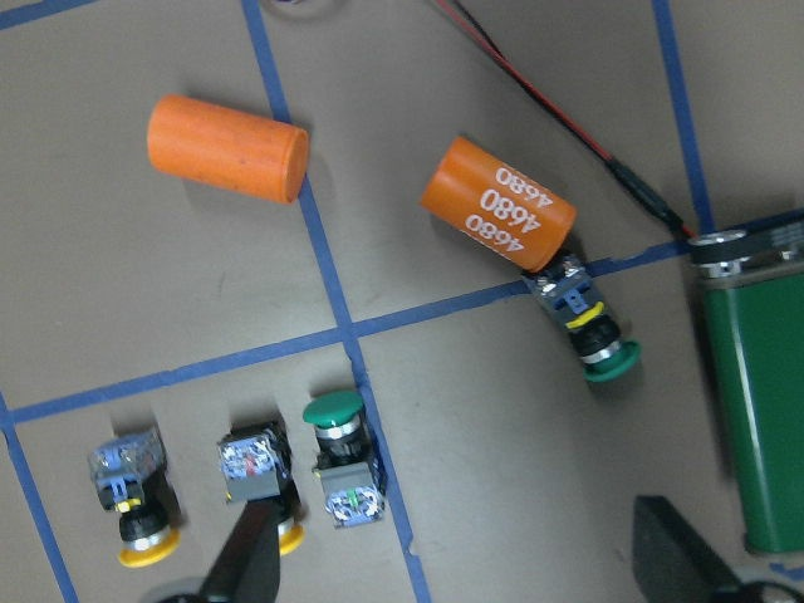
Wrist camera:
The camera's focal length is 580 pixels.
In gripper-forward terms, how far away is the green button @ (333, 408) from the tips in mm? Answer in a sentence.
That'd be 196 millimetres.
Follow the gripper's pointing line: does it get within 30 millimetres of the green button @ (333, 408)? (yes/no)
No
